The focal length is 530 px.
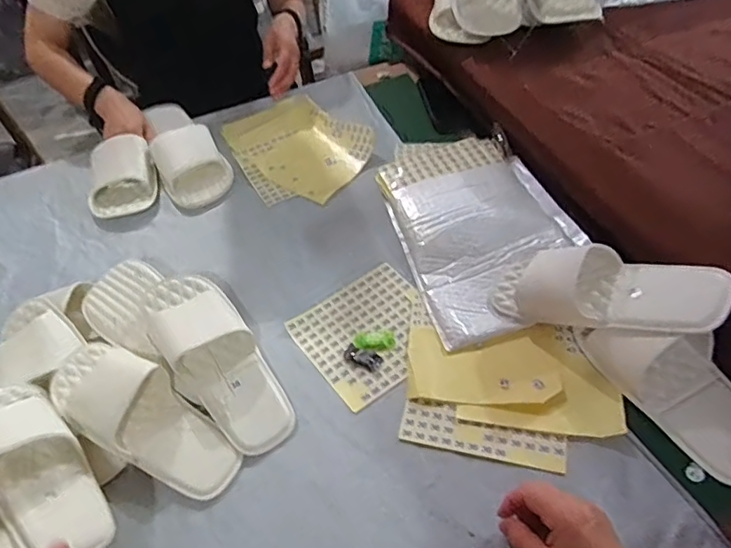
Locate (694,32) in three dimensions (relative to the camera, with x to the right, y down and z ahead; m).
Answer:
(0.492, -0.358, 0.871)

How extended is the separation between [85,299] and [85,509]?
11.21 inches

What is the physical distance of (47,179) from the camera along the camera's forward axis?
92.7cm

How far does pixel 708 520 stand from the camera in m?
0.487

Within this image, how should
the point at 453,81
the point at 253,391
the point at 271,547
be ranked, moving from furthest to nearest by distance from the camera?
1. the point at 453,81
2. the point at 253,391
3. the point at 271,547

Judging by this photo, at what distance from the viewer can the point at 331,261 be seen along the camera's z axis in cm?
74.8

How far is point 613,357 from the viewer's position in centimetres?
57.9

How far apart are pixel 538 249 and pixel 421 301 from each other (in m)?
0.159

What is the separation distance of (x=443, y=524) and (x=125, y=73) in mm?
1286

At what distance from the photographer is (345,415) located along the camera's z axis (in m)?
0.582

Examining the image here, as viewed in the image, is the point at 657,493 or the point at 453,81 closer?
the point at 657,493

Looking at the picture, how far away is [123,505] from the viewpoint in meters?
0.523

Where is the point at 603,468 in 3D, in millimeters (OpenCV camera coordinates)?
(235, 194, 522)

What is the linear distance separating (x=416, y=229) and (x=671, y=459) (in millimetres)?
400

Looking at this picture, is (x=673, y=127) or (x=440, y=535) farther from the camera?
(x=673, y=127)

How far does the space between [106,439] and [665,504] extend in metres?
0.560

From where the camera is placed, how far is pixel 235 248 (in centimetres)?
77.5

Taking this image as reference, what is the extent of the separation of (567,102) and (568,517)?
557mm

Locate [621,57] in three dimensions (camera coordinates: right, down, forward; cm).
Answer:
(36.9, -31.1, 83.3)

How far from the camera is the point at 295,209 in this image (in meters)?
0.821

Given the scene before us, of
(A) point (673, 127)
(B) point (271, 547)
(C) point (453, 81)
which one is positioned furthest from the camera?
(C) point (453, 81)

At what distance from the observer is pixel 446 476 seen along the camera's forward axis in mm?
529

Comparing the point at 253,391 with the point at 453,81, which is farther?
the point at 453,81
